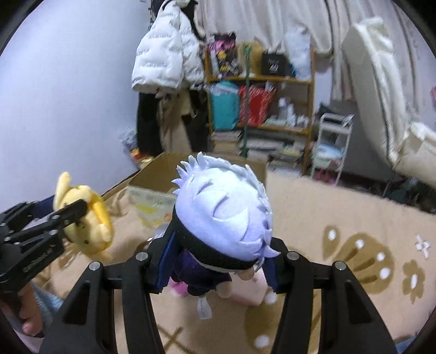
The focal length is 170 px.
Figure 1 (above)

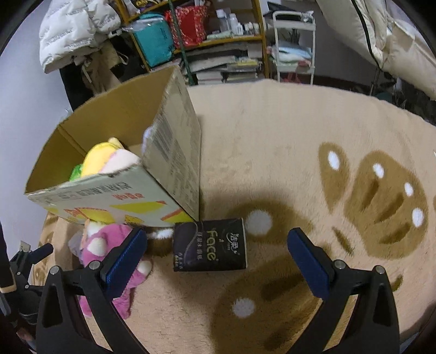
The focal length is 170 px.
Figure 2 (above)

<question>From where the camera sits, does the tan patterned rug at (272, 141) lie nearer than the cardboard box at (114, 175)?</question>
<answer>No.</answer>
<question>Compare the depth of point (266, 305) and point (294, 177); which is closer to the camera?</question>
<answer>point (266, 305)</answer>
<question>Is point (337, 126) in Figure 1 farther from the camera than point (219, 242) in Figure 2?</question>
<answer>Yes.</answer>
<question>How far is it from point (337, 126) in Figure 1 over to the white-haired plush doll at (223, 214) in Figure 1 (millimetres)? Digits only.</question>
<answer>915</answer>
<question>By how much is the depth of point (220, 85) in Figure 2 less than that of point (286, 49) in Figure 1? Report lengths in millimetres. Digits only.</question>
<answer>412</answer>
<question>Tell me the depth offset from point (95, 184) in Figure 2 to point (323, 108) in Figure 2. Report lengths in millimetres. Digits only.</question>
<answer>142</answer>
